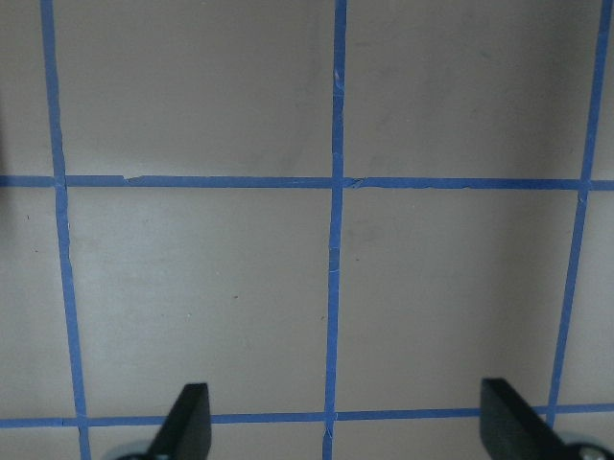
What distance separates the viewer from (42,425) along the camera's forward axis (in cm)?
45.4

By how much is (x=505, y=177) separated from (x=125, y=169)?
0.36 meters

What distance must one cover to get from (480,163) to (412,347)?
0.648 ft

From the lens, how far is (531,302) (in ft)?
1.51

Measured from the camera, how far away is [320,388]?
466mm

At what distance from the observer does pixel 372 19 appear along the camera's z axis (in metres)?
0.40

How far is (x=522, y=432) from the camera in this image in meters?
0.12

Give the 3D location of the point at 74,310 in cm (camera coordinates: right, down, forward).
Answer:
(-22.7, 7.8, 43.2)

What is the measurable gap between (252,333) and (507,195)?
11.29 inches

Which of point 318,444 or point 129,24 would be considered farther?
point 318,444

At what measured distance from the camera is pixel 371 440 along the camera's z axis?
48.3 centimetres

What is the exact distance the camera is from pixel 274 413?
46.9cm

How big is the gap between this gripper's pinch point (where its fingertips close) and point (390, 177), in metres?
0.29

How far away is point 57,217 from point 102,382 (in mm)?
172

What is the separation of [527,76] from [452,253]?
17.9cm

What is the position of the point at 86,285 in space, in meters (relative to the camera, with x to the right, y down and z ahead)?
(-0.213, 0.053, 0.428)

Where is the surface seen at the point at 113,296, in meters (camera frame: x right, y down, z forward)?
(-0.189, 0.065, 0.432)

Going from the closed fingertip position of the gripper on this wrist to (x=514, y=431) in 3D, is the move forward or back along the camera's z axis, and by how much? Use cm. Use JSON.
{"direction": "back", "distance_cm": 4.1}

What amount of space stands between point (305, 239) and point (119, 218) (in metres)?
0.17

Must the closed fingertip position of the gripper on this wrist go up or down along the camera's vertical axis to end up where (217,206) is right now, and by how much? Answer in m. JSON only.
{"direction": "up", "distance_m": 0.080}

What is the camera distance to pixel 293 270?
438 millimetres

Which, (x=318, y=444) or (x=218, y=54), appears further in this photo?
(x=318, y=444)

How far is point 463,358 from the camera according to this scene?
18.46 inches

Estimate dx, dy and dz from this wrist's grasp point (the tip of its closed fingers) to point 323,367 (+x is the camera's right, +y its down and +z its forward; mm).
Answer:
(4, 85, 302)
